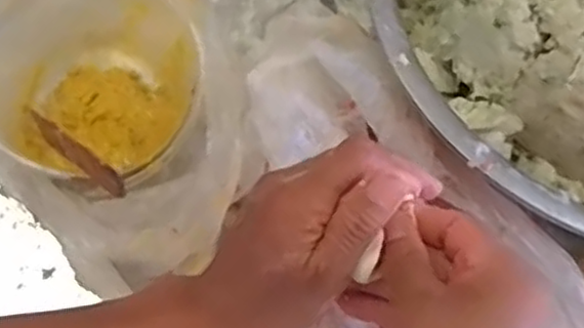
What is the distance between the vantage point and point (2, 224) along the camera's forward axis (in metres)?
0.530

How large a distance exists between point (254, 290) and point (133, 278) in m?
0.104

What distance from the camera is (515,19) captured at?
0.497m

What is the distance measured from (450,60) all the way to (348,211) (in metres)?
0.222

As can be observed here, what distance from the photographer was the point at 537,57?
1.643 ft

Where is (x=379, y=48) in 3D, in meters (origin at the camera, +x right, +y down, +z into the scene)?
(0.057, -0.077, 0.491)

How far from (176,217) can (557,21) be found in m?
0.277

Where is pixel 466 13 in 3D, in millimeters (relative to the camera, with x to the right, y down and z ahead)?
(122, -106, 526)

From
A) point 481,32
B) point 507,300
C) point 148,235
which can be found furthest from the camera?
point 481,32

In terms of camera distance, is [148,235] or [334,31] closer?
[148,235]

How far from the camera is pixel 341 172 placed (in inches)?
14.61

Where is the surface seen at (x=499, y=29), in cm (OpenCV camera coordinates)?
(13.9, -9.1, 50.7)

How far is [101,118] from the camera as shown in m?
0.531

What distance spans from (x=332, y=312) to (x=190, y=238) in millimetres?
110

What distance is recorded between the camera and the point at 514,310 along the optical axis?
33.9cm

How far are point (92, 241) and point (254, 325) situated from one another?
129 mm

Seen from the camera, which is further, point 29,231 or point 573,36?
point 29,231

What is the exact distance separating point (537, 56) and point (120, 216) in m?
0.297

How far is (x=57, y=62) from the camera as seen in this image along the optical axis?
1.837ft

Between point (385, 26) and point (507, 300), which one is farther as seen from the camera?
point (385, 26)

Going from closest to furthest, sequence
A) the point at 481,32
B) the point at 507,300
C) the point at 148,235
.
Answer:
the point at 507,300 < the point at 148,235 < the point at 481,32

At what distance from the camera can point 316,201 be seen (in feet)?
1.216

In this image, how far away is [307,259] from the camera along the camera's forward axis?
0.369 meters
